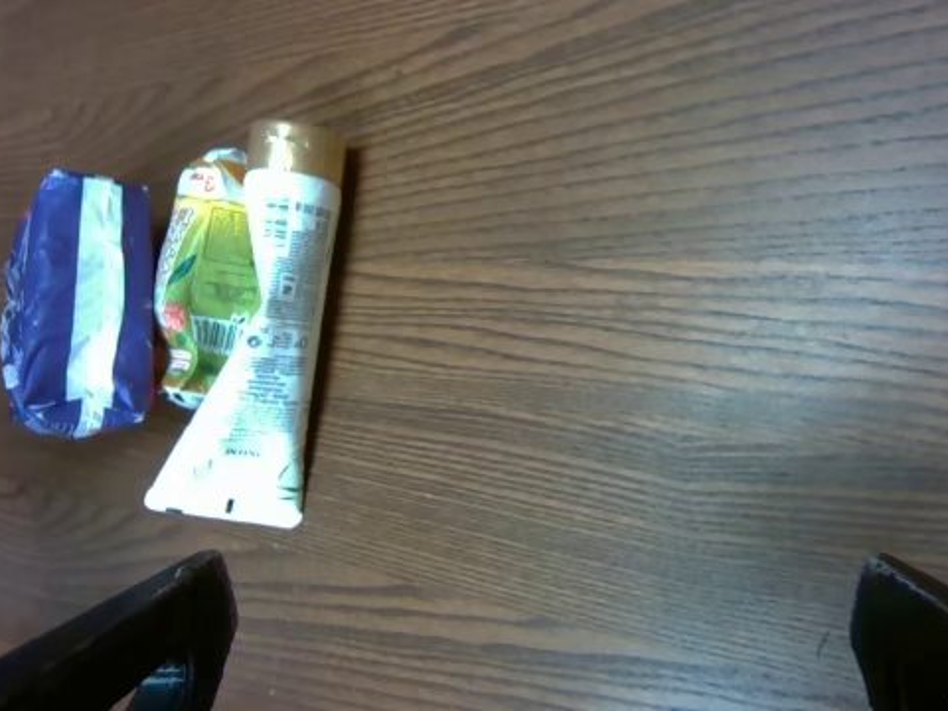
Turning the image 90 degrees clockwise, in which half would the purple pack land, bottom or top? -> Top
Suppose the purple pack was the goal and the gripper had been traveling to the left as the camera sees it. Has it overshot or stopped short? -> Stopped short
